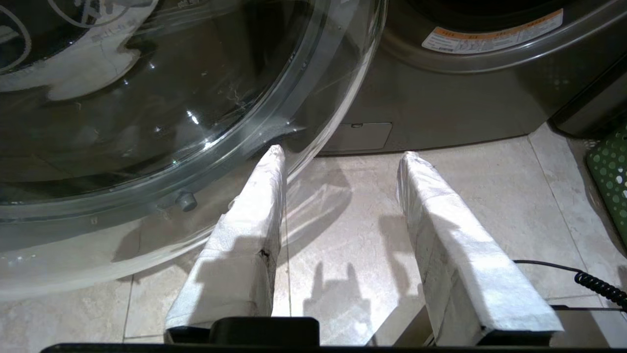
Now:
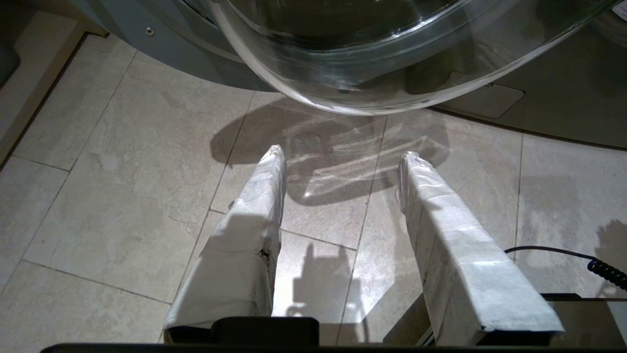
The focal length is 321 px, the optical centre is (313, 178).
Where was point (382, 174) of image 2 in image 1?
[295, 236]
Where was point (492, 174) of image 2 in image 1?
[397, 200]
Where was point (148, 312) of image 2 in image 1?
out of view
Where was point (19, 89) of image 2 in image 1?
out of view
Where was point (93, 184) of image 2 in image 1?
out of view
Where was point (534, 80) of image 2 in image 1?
[394, 112]
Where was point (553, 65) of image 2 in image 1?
[402, 98]
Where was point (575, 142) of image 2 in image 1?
[458, 146]
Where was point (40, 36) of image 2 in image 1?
out of view
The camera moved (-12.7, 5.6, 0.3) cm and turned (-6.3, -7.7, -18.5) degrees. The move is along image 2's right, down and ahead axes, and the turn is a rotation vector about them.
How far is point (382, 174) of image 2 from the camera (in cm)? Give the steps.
Same point in image 1: (295, 236)
Lens distortion: small
Corrected for the turn = (295, 236) rotated by (6.3, 7.7, 18.5) degrees = (326, 199)
Parallax in x = 326 − 382 = -56 px
Pixels from centre = 326 − 313 = 13 px
Depth = (focal length × move right − pixels from centre × move ahead) ÷ parallax = (321 × (-12.7) − 13 × 0.3) ÷ (-56) = (-4076.7 − 3.9) ÷ (-56) = -4080.6 ÷ (-56) = 72.9 cm
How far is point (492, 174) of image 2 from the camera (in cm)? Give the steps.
Same point in image 1: (397, 200)
Lens distortion: small
Corrected for the turn = (397, 200) rotated by (6.3, 7.7, 18.5) degrees = (437, 199)
Parallax in x = 437 − 492 = -55 px
Pixels from centre = 437 − 313 = 124 px
Depth = (focal length × move right − pixels from centre × move ahead) ÷ parallax = (321 × (-12.7) − 124 × 0.3) ÷ (-55) = (-4076.7 − 37.2) ÷ (-55) = -4113.9 ÷ (-55) = 74.8 cm
